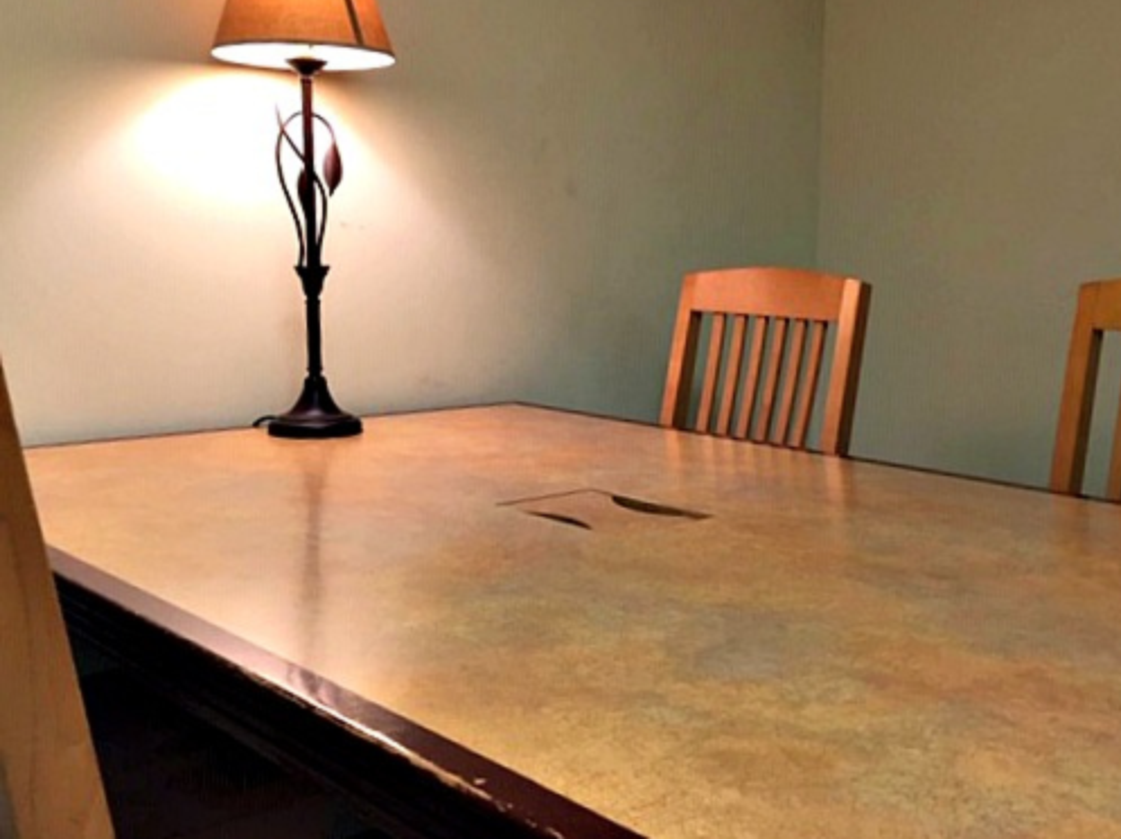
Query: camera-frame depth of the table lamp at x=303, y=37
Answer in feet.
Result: 9.0 feet
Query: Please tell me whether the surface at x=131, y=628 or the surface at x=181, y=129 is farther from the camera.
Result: the surface at x=181, y=129
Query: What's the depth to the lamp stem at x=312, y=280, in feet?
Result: 9.7 feet
